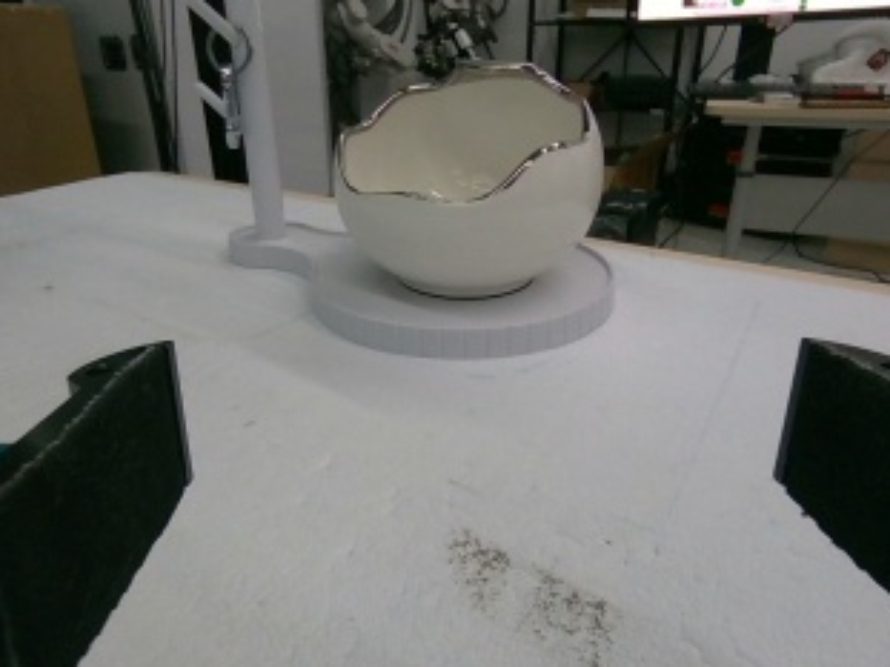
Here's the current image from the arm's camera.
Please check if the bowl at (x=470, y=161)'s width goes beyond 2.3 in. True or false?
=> True.
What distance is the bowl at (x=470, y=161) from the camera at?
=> 357 mm.
